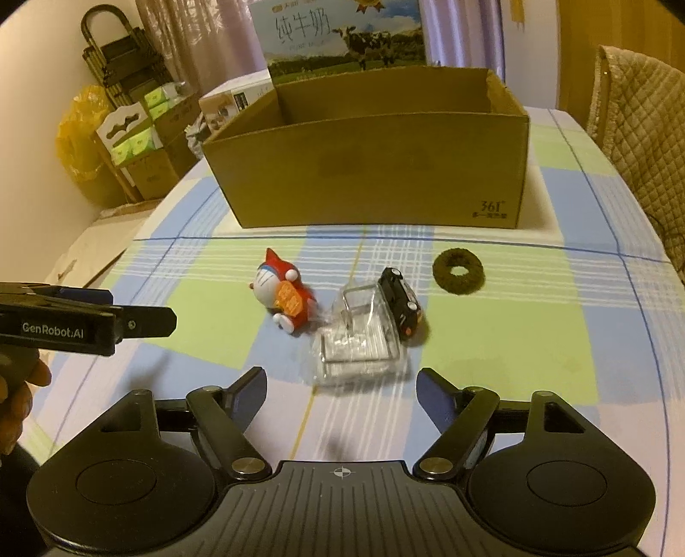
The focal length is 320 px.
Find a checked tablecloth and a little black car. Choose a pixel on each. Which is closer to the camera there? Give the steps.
Checked tablecloth: at (214, 317), depth: about 31.2 cm
Little black car: at (403, 302), depth: about 24.3 cm
Depths: 24.3 < 31.2
Closer to the camera: little black car
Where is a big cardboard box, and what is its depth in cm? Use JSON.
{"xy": [377, 172], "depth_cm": 29.1}
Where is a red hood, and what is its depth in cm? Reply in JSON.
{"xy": [285, 300], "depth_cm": 26.1}
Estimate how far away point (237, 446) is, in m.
0.06
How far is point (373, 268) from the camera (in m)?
0.31
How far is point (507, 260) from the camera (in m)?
0.28
